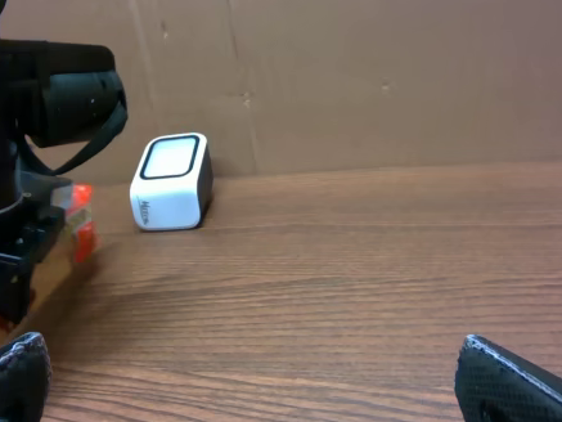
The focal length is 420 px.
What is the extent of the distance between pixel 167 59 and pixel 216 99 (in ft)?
0.298

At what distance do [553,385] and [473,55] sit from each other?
543 millimetres

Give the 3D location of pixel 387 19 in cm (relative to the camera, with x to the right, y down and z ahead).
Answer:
(13.2, -23.8, 52.5)

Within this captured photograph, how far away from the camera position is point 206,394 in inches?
11.86

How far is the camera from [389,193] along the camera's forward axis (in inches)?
21.45

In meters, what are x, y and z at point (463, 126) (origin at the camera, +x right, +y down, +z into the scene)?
(0.243, -0.113, 0.572)

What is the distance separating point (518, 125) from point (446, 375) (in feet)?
1.303

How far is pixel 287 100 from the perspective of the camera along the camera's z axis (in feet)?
1.953

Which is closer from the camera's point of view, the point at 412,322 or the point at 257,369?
the point at 257,369

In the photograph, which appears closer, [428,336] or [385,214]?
[428,336]

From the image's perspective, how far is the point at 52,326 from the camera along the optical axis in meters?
0.385

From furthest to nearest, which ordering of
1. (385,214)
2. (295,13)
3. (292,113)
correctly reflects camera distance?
(292,113) > (295,13) > (385,214)

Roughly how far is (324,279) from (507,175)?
0.305 m

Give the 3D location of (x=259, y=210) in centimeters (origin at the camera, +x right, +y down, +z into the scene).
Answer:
(-2.9, -0.1, 54.5)

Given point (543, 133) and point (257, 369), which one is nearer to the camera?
point (257, 369)

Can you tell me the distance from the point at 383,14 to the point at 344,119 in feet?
0.461

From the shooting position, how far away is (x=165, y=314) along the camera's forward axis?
0.385 m

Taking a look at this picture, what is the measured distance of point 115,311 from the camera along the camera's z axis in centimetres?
39.5

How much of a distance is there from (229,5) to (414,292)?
428 millimetres

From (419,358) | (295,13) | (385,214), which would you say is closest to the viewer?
(419,358)

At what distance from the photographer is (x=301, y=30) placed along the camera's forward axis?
547mm

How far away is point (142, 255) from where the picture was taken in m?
0.481

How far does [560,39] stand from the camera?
0.506 metres
